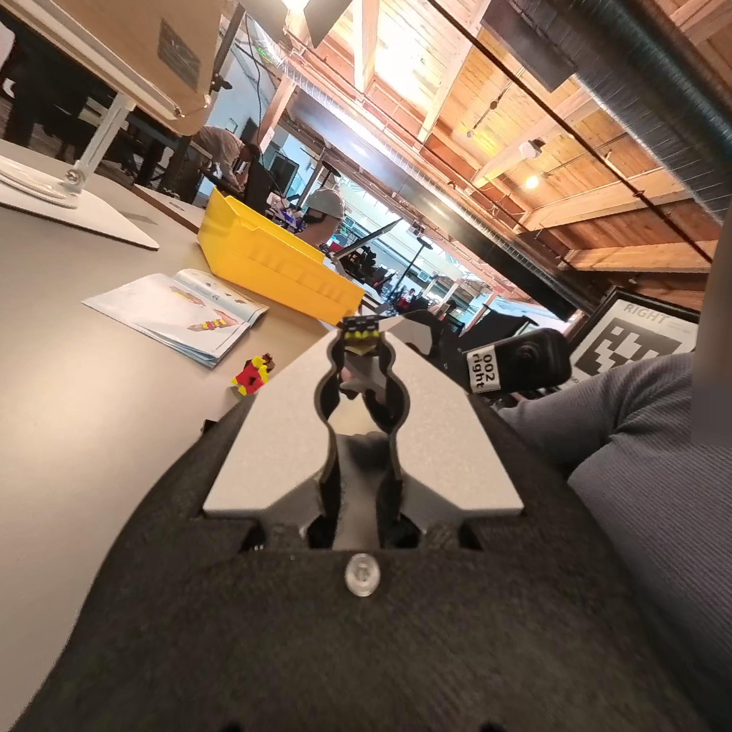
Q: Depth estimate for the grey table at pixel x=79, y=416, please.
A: About 154 millimetres
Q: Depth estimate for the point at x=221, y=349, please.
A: About 279 millimetres
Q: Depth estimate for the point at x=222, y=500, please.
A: About 65 millimetres
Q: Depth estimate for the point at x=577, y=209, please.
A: About 4395 millimetres
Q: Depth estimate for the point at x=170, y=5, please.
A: About 369 millimetres
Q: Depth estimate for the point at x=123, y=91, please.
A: About 350 millimetres
